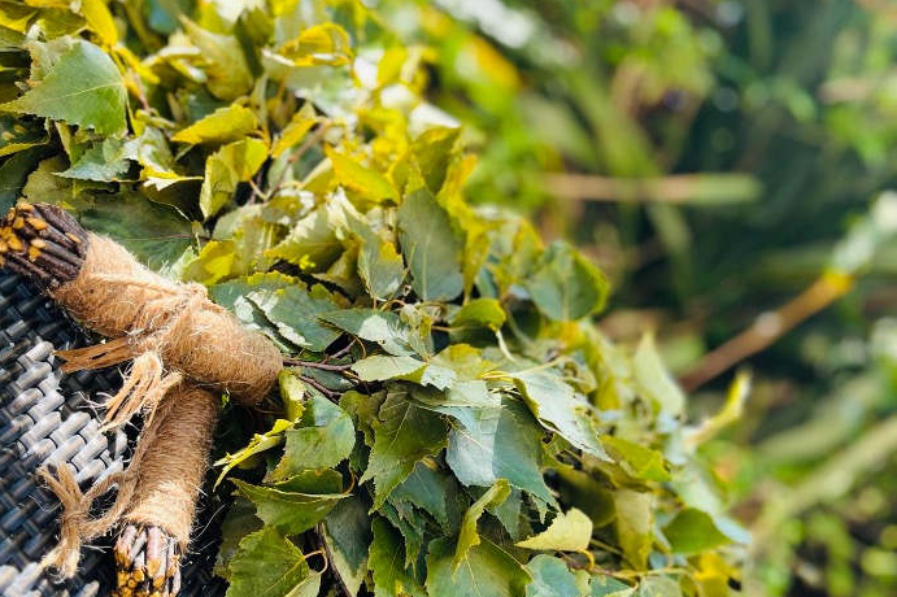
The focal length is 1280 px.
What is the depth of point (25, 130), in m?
0.576
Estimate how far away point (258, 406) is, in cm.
58.9
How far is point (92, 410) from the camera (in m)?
0.552
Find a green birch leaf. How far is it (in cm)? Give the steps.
Pixel: (79, 91)
Opposite edges: (3, 105), (125, 88)
Apparent span = sqrt((125 - 3)**2 + (105 - 88)**2) = 123 px
True span ~ 5.5 cm
Depth = focal length * true span / apparent span = 1280 * 5.5 / 123 = 57.2 cm
